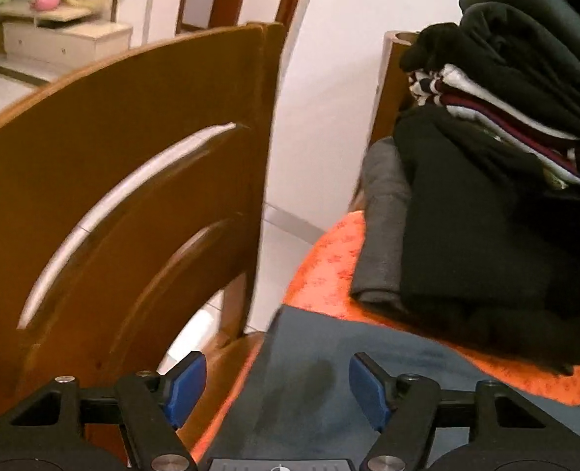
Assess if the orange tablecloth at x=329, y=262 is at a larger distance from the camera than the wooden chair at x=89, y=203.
Yes.
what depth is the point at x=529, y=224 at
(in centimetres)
26.1 cm.
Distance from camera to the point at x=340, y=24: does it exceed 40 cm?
Yes.
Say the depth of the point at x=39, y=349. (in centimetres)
17.5 cm.
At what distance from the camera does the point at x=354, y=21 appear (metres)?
0.909 m.
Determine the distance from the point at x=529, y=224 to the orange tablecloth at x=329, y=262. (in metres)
0.174 m.
